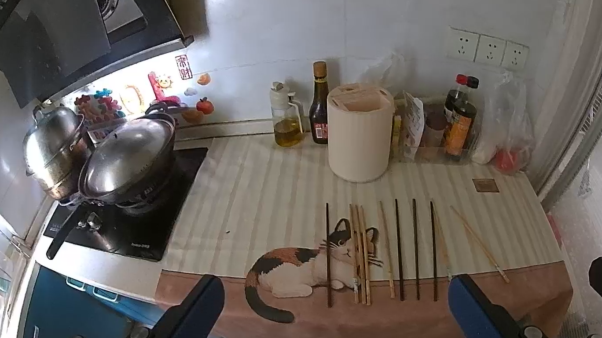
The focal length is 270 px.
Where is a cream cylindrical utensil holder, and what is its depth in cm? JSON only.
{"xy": [361, 111], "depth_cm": 52.0}
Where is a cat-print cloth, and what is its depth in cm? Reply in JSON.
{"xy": [258, 197], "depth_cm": 64.8}
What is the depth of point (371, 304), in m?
0.476
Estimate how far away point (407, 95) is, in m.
0.626
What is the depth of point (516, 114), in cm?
56.8
